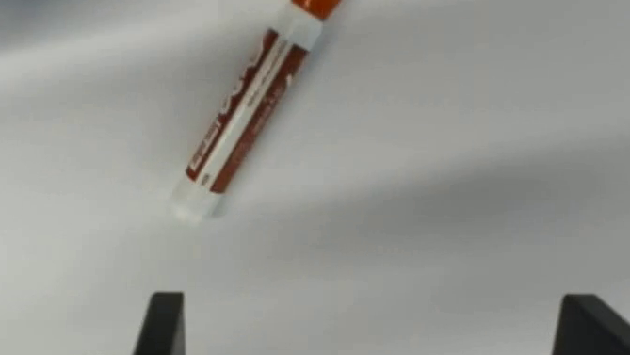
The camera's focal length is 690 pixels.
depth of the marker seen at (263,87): 10.5 inches
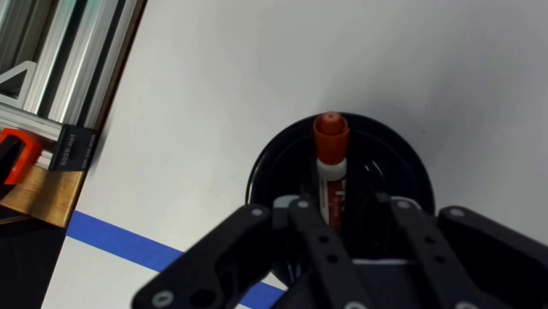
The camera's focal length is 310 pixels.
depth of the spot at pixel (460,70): 10.2 inches
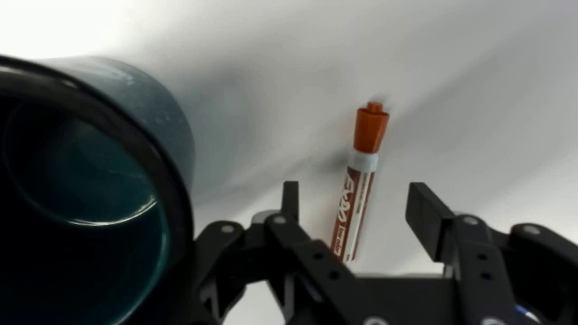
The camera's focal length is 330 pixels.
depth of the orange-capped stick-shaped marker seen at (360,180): 8.3 inches
